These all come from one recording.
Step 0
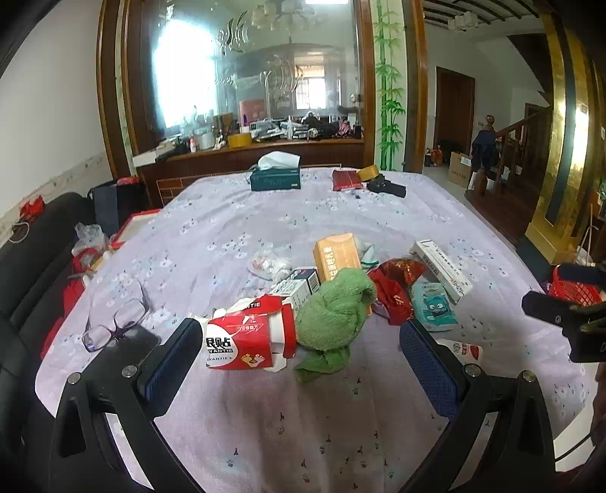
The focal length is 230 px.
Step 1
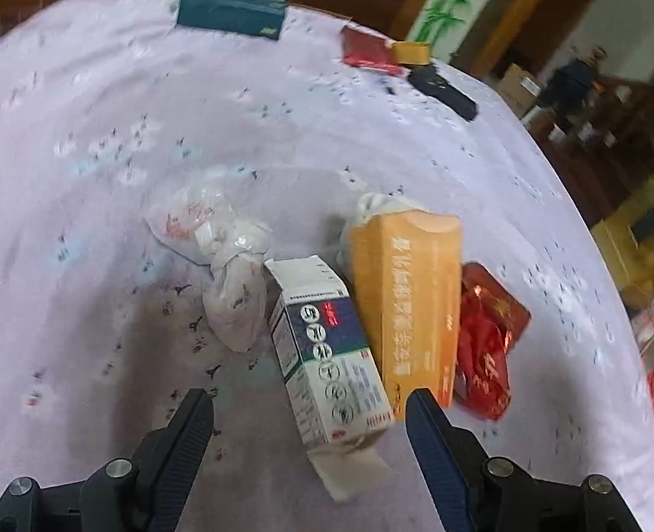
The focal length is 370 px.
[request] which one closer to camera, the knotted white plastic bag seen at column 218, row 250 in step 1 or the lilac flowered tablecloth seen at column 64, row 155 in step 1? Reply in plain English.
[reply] Depth-wise, of the knotted white plastic bag seen at column 218, row 250 in step 1 and the lilac flowered tablecloth seen at column 64, row 155 in step 1, the nearer is the knotted white plastic bag.
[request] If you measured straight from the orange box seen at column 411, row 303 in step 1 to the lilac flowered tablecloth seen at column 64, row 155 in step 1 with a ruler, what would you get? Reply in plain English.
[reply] The distance separating the orange box seen at column 411, row 303 in step 1 and the lilac flowered tablecloth seen at column 64, row 155 in step 1 is roughly 26 cm.
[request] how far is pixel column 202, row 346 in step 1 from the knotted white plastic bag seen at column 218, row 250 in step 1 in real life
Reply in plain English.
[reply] The actual distance between the knotted white plastic bag seen at column 218, row 250 in step 1 and pixel column 202, row 346 in step 1 is close to 5 cm.
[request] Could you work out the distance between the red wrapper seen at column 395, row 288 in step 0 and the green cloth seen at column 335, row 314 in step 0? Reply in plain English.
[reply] The red wrapper seen at column 395, row 288 in step 0 and the green cloth seen at column 335, row 314 in step 0 sit about 13 cm from each other.
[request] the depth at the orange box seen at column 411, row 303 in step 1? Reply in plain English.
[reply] The distance between the lens and the orange box seen at column 411, row 303 in step 1 is 17 cm.
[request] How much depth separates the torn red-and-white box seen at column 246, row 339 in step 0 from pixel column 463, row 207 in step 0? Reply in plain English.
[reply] Along the optical axis, pixel column 463, row 207 in step 0 lies beyond the torn red-and-white box seen at column 246, row 339 in step 0 by 34 cm.
